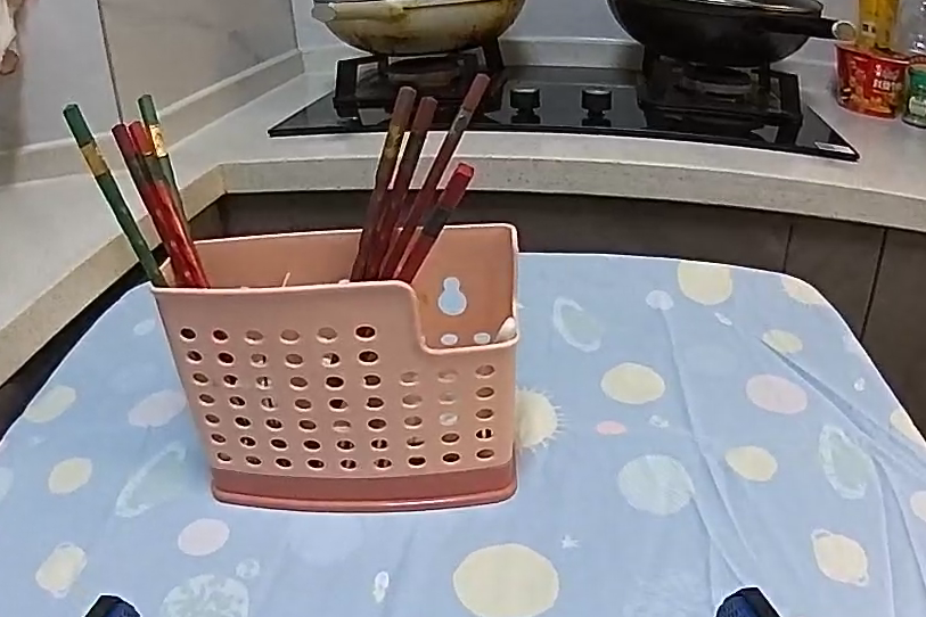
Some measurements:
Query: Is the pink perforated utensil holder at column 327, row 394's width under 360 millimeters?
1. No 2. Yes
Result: 2
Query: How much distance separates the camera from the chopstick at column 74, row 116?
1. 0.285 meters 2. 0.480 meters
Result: 1
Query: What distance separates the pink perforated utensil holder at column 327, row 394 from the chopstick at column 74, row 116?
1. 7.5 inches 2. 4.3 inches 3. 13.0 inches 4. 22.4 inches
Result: 1
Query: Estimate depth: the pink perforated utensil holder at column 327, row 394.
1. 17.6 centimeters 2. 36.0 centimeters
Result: 2
